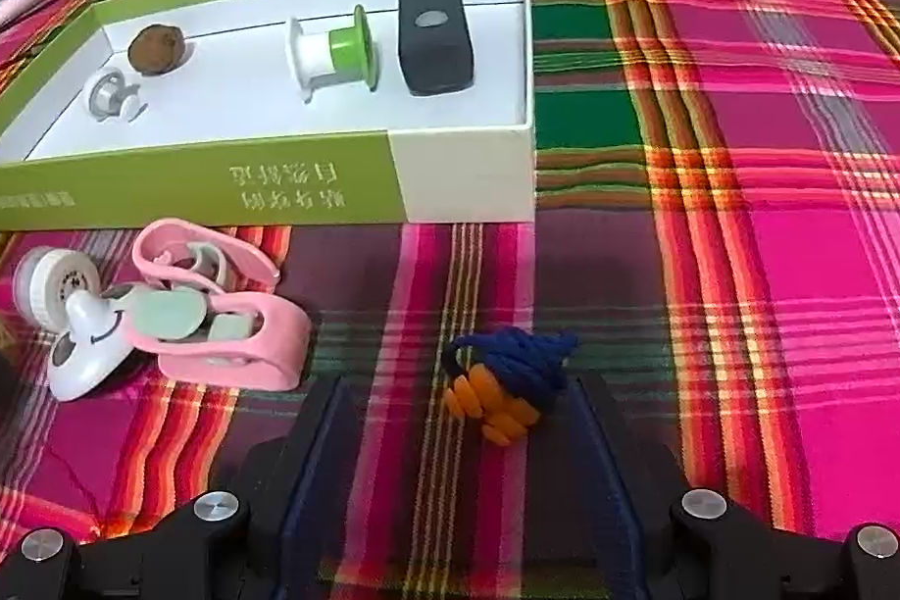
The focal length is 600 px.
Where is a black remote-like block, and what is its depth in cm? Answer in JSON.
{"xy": [432, 21], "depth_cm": 22.1}
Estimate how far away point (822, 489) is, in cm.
11.1
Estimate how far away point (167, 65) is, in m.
0.263
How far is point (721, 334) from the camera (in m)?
0.143
